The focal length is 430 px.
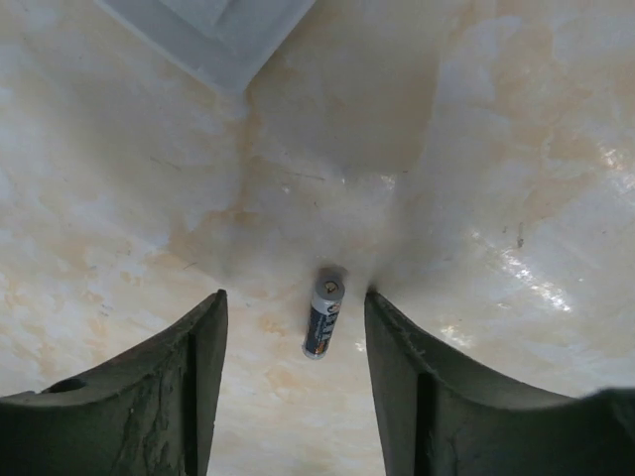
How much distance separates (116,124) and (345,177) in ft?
0.20

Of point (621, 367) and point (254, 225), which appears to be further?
point (621, 367)

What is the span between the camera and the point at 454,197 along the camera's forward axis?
113mm

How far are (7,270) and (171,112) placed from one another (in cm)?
12.3

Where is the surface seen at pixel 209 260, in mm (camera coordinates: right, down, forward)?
(-37, 8, 148)

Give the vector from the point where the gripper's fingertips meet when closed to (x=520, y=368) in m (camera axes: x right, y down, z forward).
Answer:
(0.086, 0.029, 0.019)

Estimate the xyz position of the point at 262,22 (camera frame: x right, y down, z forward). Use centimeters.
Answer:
(-1.1, -4.4, 8.7)

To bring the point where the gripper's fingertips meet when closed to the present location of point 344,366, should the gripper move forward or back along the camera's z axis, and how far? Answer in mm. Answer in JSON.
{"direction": "forward", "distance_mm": 39}

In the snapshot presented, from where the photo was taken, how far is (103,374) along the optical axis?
7.8 centimetres

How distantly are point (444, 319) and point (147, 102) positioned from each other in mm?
117

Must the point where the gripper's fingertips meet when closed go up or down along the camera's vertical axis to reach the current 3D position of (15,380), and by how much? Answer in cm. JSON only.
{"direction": "down", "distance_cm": 7.1}

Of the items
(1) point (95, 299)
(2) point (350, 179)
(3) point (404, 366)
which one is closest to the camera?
(3) point (404, 366)

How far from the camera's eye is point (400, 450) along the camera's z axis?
0.300ft

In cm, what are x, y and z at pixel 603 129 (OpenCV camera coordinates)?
(6.2, -2.4, 9.4)

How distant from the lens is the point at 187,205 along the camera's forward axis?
0.427 ft

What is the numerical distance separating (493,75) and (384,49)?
0.076 ft

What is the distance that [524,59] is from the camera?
0.09 metres

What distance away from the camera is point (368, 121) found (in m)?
0.10

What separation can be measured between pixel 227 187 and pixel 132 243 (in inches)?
1.93

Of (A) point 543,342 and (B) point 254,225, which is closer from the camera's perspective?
(B) point 254,225

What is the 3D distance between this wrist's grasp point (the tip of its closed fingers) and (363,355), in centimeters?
4.9

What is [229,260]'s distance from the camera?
14.6 cm

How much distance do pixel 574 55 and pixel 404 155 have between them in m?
0.04

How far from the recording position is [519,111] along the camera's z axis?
94 mm

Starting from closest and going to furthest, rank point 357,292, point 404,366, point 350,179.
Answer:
point 404,366
point 350,179
point 357,292

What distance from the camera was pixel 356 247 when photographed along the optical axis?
0.434ft

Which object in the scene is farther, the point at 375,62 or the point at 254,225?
the point at 254,225
